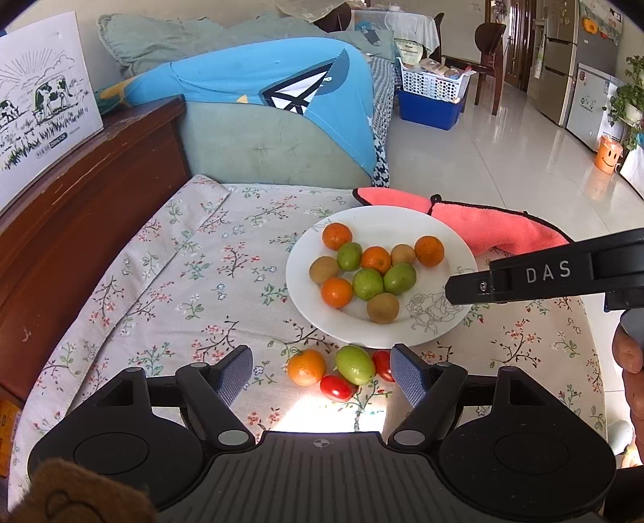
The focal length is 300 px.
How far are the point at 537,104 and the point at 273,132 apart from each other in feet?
11.714

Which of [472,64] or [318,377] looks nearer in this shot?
[318,377]

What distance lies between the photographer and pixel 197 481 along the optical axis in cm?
4.6

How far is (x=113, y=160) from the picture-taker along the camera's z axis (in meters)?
0.290

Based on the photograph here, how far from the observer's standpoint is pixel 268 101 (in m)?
0.377

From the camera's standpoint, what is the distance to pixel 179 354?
0.264 metres

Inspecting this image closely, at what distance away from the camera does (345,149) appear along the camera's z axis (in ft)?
1.362

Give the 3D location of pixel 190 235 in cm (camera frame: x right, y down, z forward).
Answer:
(-19.2, -6.2, 40.4)

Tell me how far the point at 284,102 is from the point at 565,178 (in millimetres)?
1663

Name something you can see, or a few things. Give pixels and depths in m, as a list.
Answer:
- pale glossy tiled floor (503, 161): 1.278 m
- round white ceramic plate (403, 225): 0.363 m
- coral-pink fluffy towel (503, 229): 0.312 m
- green sofa (258, 141): 0.432 m

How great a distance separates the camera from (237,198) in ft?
1.495

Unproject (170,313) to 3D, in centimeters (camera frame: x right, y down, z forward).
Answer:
(-16.8, 3.9, 30.1)

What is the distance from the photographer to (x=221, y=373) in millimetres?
104

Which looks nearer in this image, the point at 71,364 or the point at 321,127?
the point at 71,364

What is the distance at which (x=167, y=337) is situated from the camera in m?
0.280

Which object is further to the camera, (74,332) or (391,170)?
(391,170)

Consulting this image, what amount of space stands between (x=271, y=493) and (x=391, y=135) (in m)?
1.685

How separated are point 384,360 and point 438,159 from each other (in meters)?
1.299
